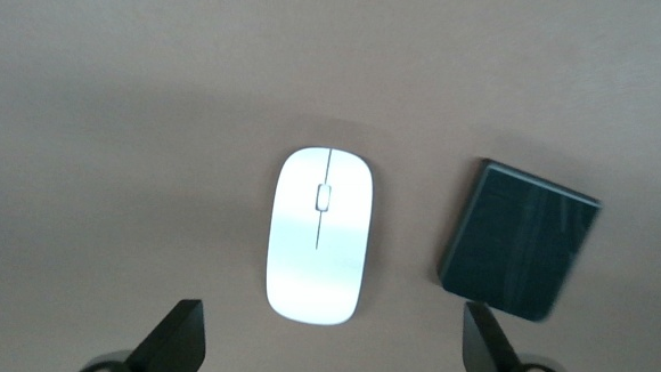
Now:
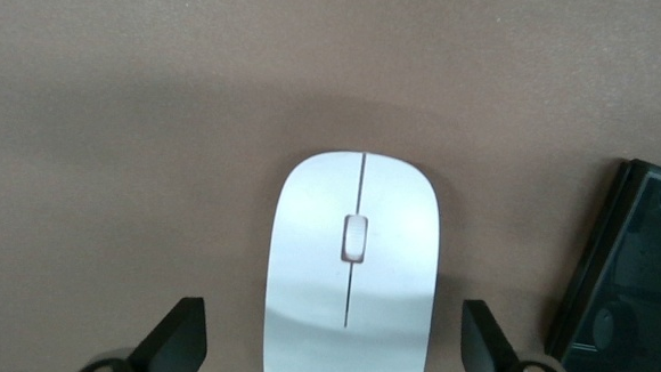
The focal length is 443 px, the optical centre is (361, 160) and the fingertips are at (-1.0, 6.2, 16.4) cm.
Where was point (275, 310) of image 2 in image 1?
[276, 237]
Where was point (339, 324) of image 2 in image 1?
[313, 246]
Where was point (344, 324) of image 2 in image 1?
[316, 247]
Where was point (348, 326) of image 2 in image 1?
[318, 248]
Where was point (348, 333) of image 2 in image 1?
[318, 252]
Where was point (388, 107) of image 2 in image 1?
[346, 122]
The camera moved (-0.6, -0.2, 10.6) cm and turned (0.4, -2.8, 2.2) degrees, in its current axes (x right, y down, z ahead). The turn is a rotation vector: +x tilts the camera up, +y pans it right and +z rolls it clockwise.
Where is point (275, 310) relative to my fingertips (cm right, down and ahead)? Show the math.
In image 1: (276, 237)
Lens distortion: small
Without the rotation = (276, 237) rotated by (-0.4, 2.8, -2.2) degrees = (301, 242)
Disparity in y = 242 − 310 = -68 px
Pixels from centre = 242 − 160 = 82 px
Depth = (focal length × move down − pixels from centre × move ahead) / disparity = (443 × (-0.2) − 82 × 10.6) / (-68) = (-88.6 − 869.2) / (-68) = -957.8 / (-68) = 14.1 cm
Right of the camera = (x − centre x) × depth / focal length = (275 − 361) × 14.1 / 443 = -2.7 cm
Down from the camera = (y − centre y) × depth / focal length = (310 − 160) × 14.1 / 443 = 4.8 cm
Offset = (right, down, depth) − fingertips = (-2.7, 4.8, 14.1) − (-1.0, 6.2, 16.4) = (-1.7, -1.4, -2.3) cm
Between the fingers? maybe
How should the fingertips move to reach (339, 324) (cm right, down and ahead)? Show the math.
In image 1: (313, 246)
Lens distortion: small
Without the rotation = (313, 246) rotated by (-0.4, 2.8, -2.2) degrees = (338, 250)
Disparity in y = 250 − 324 = -74 px
Pixels from centre = 250 − 160 = 90 px
Depth = (focal length × move down − pixels from centre × move ahead) / disparity = (443 × (-0.2) − 90 × 10.6) / (-74) = (-88.6 − 954) / (-74) = -1042.6 / (-74) = 14.1 cm
Right of the camera = (x − centre x) × depth / focal length = (339 − 361) × 14.1 / 443 = -0.7 cm
Down from the camera = (y − centre y) × depth / focal length = (324 − 160) × 14.1 / 443 = 5.2 cm
Offset = (right, down, depth) − fingertips = (-0.7, 5.2, 14.1) − (-1.0, 6.2, 16.4) = (0.3, -1.0, -2.3) cm
Between the fingers? maybe
